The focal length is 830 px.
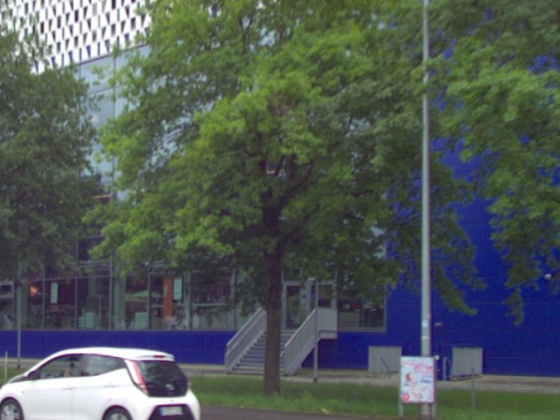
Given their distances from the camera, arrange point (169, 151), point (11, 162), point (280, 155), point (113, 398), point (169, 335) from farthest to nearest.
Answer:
1. point (169, 335)
2. point (11, 162)
3. point (169, 151)
4. point (280, 155)
5. point (113, 398)

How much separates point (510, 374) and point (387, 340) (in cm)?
503

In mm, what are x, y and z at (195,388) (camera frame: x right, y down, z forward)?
(-1124, 2378, 11269)

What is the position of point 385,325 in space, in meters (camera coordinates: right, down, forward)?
(4.39, 4.80, 36.78)

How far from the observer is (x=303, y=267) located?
94.9 feet

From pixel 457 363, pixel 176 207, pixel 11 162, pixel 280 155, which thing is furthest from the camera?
pixel 457 363

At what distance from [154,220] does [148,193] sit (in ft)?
5.65

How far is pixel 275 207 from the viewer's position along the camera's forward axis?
78.8 ft

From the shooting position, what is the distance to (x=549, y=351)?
33.6 metres

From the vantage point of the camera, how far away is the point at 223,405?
1185 cm

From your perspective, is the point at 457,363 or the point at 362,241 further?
the point at 457,363

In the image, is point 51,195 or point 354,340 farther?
point 354,340

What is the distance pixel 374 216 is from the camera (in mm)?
24022

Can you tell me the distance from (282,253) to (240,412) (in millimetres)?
11939

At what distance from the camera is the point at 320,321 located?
3655 cm

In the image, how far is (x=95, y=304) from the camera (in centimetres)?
6514

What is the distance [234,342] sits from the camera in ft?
117

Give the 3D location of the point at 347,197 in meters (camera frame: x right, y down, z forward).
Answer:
(1.44, -0.25, 19.61)

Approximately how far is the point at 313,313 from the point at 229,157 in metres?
16.4

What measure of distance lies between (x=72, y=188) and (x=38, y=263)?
3034 mm

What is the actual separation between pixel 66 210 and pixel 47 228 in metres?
2.90

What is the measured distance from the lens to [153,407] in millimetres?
11298

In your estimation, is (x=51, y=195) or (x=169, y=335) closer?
(x=51, y=195)
